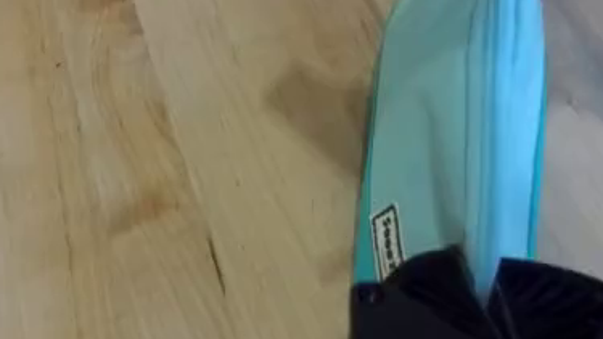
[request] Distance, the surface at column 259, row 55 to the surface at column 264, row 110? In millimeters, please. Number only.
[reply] 38
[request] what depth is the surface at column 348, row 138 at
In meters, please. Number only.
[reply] 0.318
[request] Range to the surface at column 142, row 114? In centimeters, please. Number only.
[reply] 33.3
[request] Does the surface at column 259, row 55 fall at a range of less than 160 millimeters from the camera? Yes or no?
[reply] no
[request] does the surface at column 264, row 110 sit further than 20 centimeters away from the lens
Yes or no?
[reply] yes
